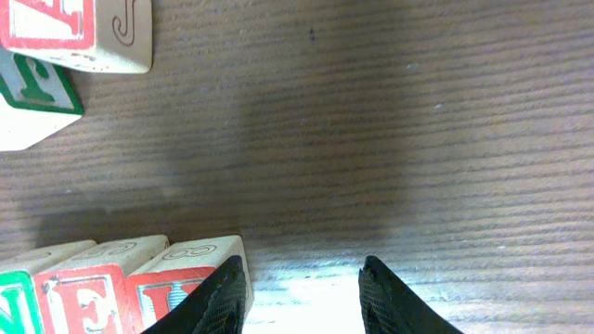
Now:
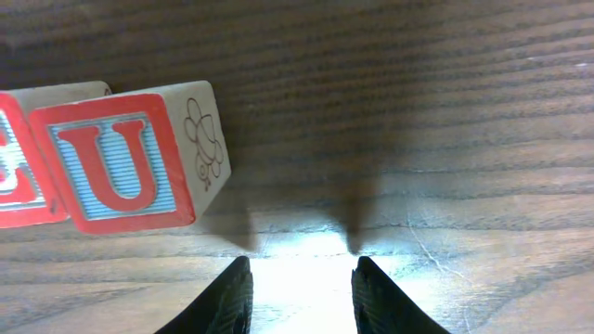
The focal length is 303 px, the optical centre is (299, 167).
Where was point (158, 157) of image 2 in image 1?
hidden
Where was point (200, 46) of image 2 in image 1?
[237, 215]
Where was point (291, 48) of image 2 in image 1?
[300, 218]
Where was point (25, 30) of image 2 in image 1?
[119, 201]
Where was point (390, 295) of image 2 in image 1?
on the gripper
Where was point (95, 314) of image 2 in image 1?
out of view
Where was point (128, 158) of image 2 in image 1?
hidden
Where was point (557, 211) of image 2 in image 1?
out of view
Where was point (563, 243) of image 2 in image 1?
out of view
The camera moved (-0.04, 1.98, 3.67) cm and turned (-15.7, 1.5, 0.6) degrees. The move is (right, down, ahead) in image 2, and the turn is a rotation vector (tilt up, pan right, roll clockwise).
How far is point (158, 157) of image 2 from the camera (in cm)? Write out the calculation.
Match in image 1: hidden, so can't triangulate
Depth: about 6.4 cm
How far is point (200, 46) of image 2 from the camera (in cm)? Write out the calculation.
Match in image 1: (237, 215)
Lens distortion: small
With the camera's turn undone = (237, 215) rotated by (15.7, -1.5, -0.6) degrees = (229, 132)
Parallax in y = 132 - 46 = 86 px
Pixels from centre = 132 - 167 = -35 px
Depth = (focal length * move down - pixels from centre * move ahead) / parallax = (303 * 1.98 - (-35) * 3.67) / 86 = (599.94 - (-128.45)) / 86 = 728.39 / 86 = 8.5 cm
